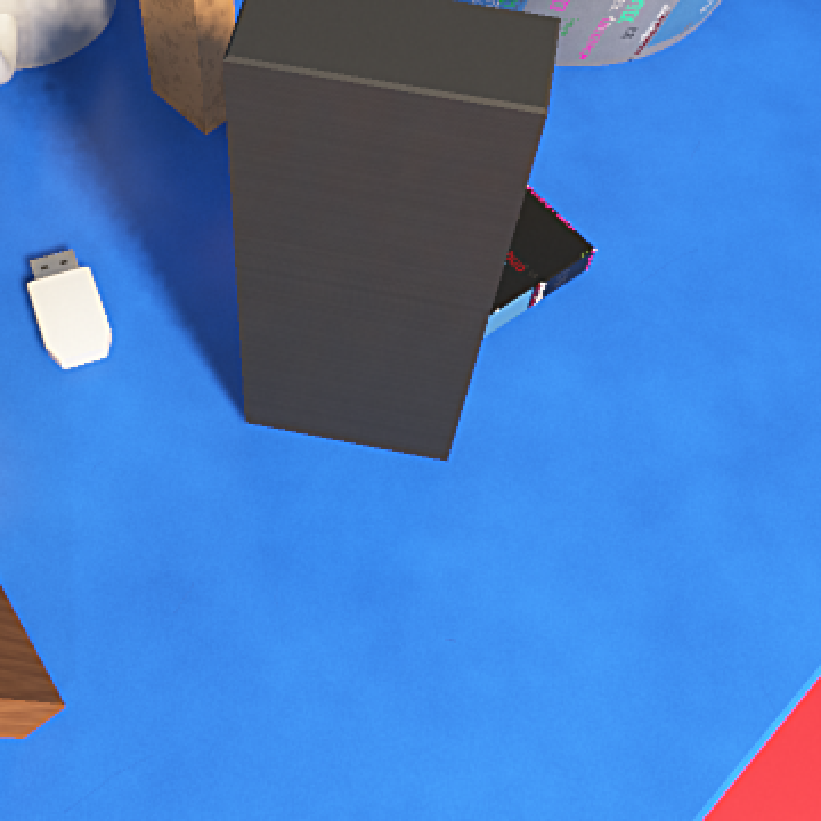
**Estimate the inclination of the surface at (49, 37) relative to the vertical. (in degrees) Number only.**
5

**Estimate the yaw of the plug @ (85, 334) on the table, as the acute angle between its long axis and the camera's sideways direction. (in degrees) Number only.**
67

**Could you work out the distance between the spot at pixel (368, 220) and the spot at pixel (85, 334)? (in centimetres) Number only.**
13.0

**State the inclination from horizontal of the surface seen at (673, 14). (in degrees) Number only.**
74

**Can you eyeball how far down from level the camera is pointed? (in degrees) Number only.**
61

